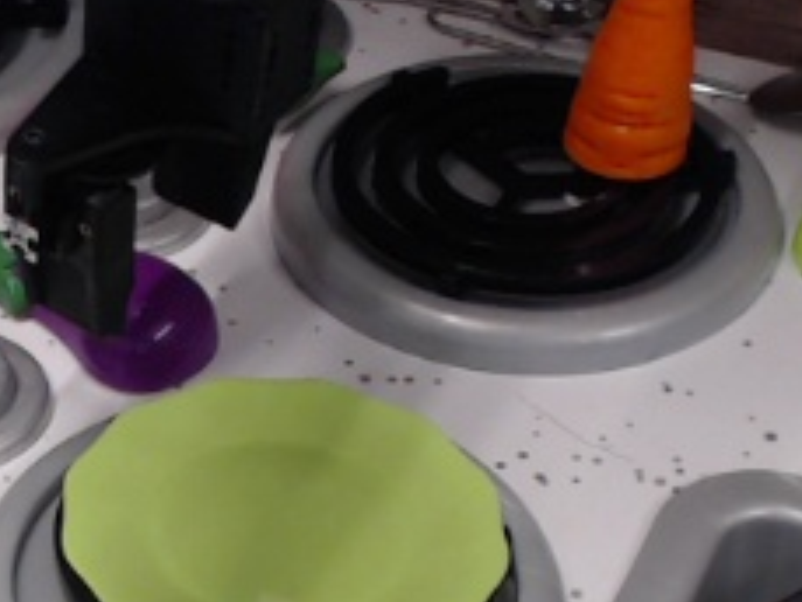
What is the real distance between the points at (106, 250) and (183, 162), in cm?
7.1
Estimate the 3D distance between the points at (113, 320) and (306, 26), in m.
0.084
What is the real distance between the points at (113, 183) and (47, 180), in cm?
1.7
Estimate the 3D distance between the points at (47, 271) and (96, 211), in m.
0.041
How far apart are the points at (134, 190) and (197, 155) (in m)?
0.064
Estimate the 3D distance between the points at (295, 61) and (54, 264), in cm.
7.8
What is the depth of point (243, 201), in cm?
54.1
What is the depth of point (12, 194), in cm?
48.8
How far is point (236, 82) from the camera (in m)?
0.459
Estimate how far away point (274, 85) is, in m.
0.466
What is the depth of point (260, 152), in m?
0.533
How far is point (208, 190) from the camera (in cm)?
54.5
